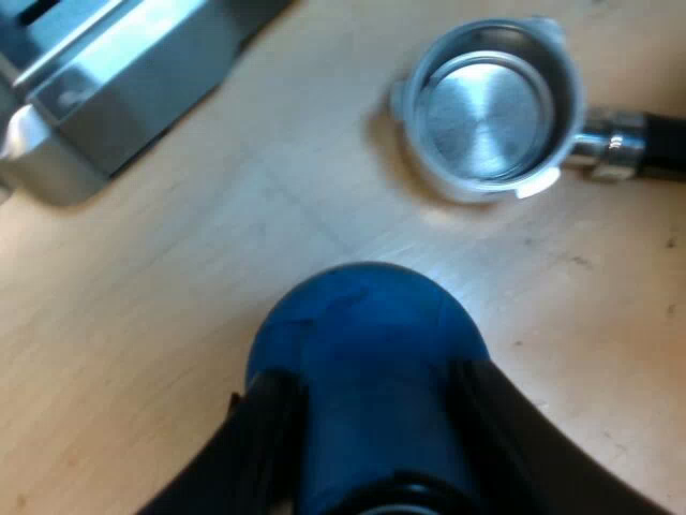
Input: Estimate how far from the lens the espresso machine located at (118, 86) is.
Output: ~20.4 centimetres
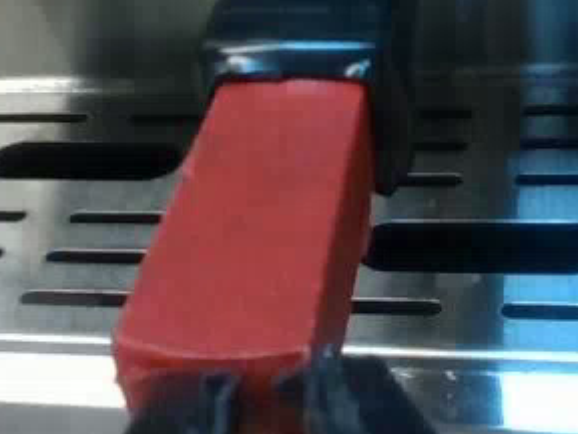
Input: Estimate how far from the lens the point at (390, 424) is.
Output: ~9.8 centimetres
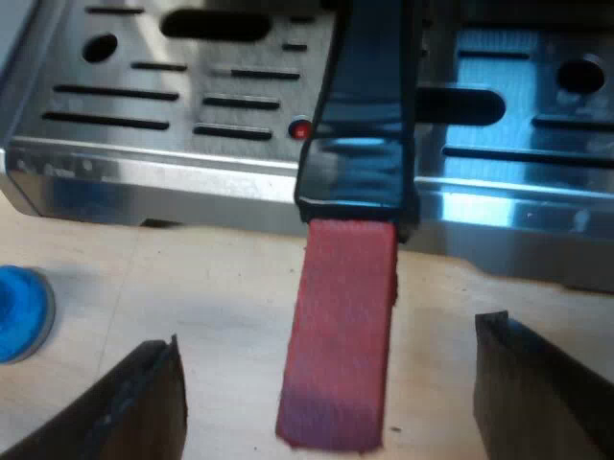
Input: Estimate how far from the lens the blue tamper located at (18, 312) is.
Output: ~29.4 centimetres
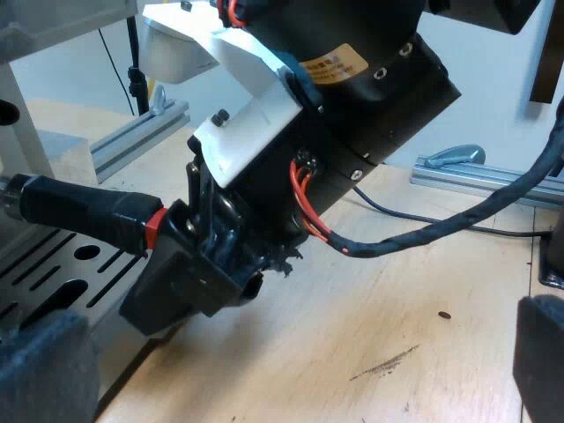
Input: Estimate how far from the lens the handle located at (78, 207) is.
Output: ~27.7 centimetres
